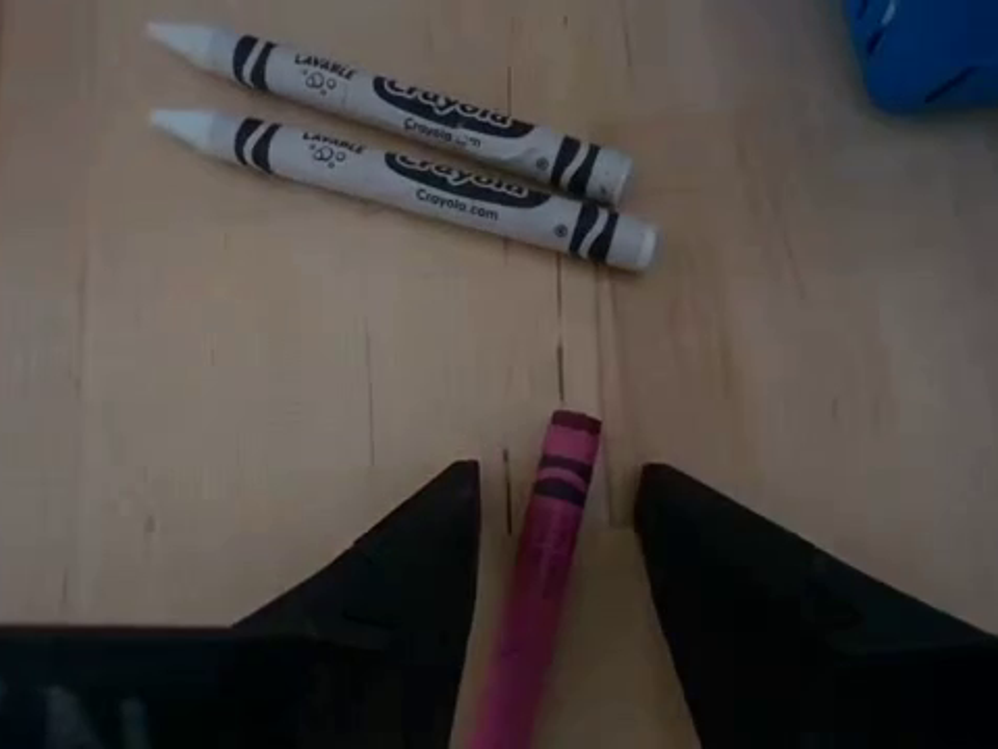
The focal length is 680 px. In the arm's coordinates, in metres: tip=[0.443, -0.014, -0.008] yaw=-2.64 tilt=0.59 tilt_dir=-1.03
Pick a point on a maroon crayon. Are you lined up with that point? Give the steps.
Maroon crayon: at (543, 562)
Where the gripper would land: (567, 497)
Gap right in the picture ≈ -0.004 m
Gap up in the picture ≈ -0.010 m
Picture right, in the arm's axes = (cos(yaw), sin(yaw)) = (cos(-2.64), sin(-2.64)) = (-0.877, -0.481)
Picture up, in the arm's axes = (-sin(yaw), cos(yaw)) = (0.481, -0.877)
Move = gap right · picture right + gap up · picture up = -0.004 · (-0.877, -0.481) + (-0.010) · (0.481, -0.877) = (-0.001, 0.011) m
New position = tip + move = (0.443, -0.014) + (-0.001, 0.011) = (0.442, -0.003) m
Distance to move = √((-0.001)² + 0.011²) = 0.011 m
Lined up (within 0.02 m)? 0.011 < 0.02, so yes
